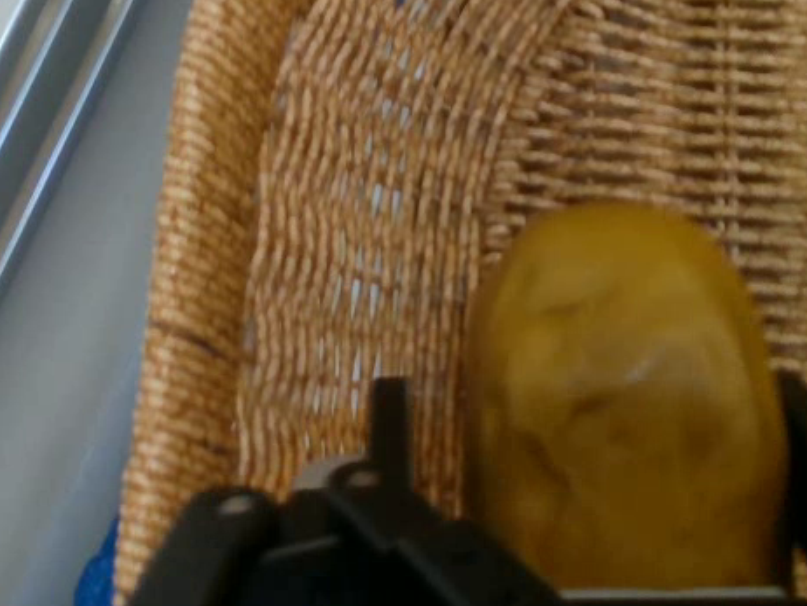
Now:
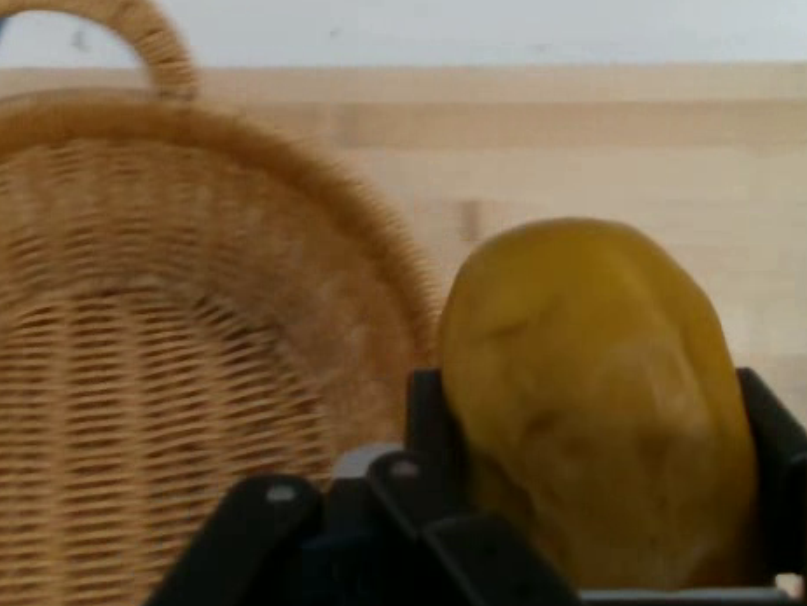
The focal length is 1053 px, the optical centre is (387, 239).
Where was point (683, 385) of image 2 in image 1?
moved
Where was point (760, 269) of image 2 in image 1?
out of view
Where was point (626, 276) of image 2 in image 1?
moved
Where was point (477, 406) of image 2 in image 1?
moved
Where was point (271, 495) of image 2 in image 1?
on the gripper
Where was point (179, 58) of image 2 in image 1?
out of view
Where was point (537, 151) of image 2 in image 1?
out of view
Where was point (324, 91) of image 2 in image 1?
out of view
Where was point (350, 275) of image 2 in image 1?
out of view
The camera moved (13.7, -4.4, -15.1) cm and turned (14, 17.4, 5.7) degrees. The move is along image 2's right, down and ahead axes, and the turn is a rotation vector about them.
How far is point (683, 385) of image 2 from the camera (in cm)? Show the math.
Same point in image 1: it moved, so can't triangulate
Depth ≈ 14.8 cm
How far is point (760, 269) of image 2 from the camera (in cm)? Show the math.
Same point in image 1: out of view, so can't triangulate
Depth ≈ 41.7 cm
